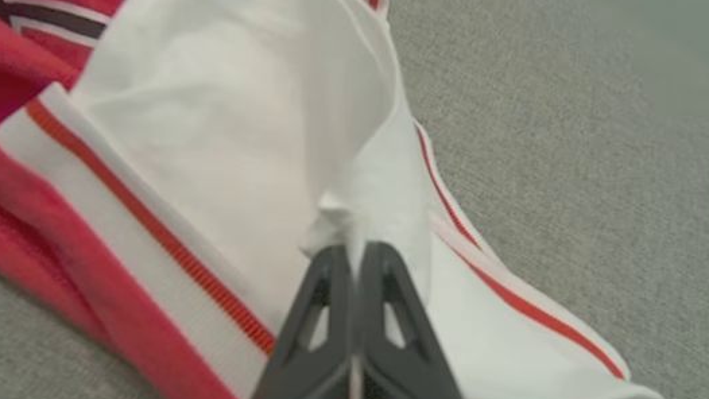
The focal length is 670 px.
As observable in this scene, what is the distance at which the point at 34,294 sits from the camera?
13.9cm

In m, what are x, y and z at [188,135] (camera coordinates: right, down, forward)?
(-0.032, -0.012, 0.127)

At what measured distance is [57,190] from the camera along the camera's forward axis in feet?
0.411

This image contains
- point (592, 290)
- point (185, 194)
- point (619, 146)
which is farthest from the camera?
point (619, 146)

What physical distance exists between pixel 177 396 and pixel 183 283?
0.023m

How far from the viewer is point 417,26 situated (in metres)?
0.252

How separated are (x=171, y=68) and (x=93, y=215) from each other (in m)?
0.033

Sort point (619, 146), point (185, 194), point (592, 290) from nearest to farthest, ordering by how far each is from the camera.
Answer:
point (185, 194) < point (592, 290) < point (619, 146)

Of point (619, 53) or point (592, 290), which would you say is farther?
point (619, 53)

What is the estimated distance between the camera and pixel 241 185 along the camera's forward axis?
0.420 feet

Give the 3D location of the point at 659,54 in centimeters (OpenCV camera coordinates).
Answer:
(14.8, -7.0, 32.8)

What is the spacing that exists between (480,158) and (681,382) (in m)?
0.089

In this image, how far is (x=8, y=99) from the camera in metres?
0.139

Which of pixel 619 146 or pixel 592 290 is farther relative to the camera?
pixel 619 146

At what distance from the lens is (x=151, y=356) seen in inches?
4.96

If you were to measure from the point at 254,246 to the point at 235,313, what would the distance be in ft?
0.043

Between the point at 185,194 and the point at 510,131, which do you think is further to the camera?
the point at 510,131

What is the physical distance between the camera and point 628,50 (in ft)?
1.045

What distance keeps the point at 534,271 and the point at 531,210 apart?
0.024 metres

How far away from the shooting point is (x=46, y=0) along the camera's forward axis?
0.477 ft

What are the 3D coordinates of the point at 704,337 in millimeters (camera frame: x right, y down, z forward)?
(109, 43, 210)

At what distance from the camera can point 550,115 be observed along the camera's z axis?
0.825 ft
